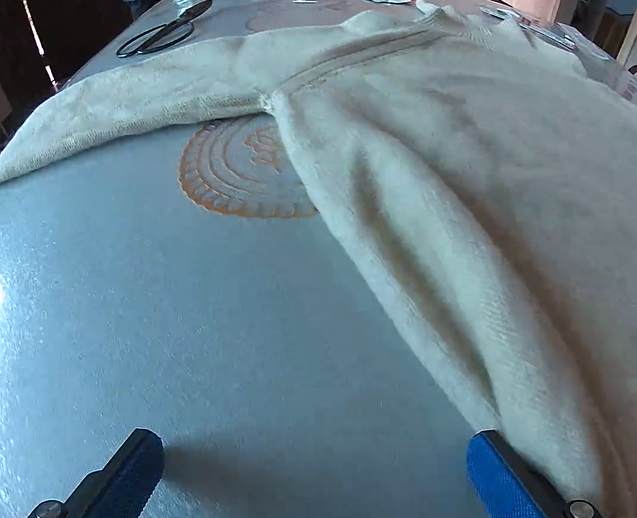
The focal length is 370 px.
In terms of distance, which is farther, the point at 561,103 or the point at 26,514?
the point at 561,103

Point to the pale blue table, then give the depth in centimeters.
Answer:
(165, 368), 12.4 centimeters

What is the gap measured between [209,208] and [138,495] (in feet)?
0.44

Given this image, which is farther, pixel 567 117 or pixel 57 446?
pixel 567 117

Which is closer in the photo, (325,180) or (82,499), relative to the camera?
(82,499)

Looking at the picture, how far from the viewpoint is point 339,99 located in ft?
0.72

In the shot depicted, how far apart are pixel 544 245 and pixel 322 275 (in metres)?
0.11

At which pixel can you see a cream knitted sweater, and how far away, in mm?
[521, 207], 175 mm

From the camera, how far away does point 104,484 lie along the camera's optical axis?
0.214ft

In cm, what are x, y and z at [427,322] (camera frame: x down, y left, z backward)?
(2.1, -3.9, -12.5)

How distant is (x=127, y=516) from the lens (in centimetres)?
6.9

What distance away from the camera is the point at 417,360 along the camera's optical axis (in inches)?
4.97

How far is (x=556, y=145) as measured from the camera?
0.22m

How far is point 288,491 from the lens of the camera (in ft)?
0.32

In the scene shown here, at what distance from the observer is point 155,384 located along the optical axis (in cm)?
11.9

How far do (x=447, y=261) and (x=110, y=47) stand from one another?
19.72 inches

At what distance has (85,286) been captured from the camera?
0.15 m

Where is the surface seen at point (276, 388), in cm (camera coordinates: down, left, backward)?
(4.4, 1.4, -12.0)

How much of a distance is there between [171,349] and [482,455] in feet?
0.38
